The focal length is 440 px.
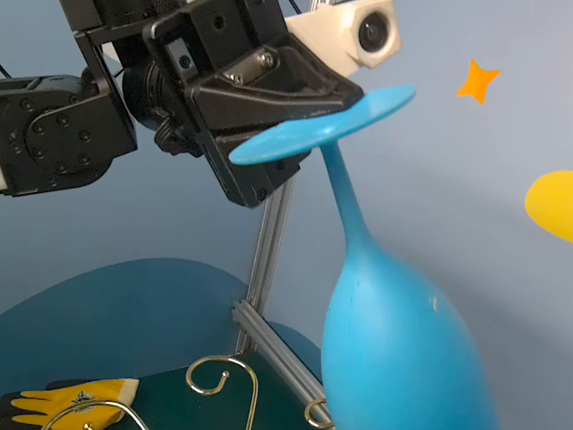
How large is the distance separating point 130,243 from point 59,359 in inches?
9.17

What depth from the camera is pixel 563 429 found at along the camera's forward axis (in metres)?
0.47

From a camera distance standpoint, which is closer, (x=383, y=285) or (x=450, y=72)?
(x=383, y=285)

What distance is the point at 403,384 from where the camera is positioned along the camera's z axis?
0.17 meters

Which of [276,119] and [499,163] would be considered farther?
[499,163]

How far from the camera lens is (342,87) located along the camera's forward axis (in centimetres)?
21.0

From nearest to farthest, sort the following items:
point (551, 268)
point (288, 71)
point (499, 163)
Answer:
point (288, 71) → point (551, 268) → point (499, 163)

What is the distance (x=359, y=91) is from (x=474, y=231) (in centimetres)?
44.9

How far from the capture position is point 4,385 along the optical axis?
79.2 centimetres

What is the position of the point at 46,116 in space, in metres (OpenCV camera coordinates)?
(-0.139, -0.053, 0.288)

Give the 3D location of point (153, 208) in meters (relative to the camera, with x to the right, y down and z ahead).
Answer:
(-0.227, -0.009, 0.825)

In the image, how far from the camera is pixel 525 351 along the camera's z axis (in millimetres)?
514

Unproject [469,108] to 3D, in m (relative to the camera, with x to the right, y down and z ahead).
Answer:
(0.256, -0.138, 0.593)

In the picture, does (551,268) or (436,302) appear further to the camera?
(551,268)

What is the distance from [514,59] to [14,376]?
904 millimetres

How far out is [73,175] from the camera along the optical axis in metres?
0.30

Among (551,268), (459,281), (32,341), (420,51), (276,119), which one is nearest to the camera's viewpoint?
(276,119)

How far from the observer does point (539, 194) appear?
510mm

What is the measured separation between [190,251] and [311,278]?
242 millimetres

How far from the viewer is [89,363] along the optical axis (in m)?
0.86

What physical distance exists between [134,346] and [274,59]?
2.559ft

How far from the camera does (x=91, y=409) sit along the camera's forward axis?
0.72m

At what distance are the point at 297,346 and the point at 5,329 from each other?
49.6 cm
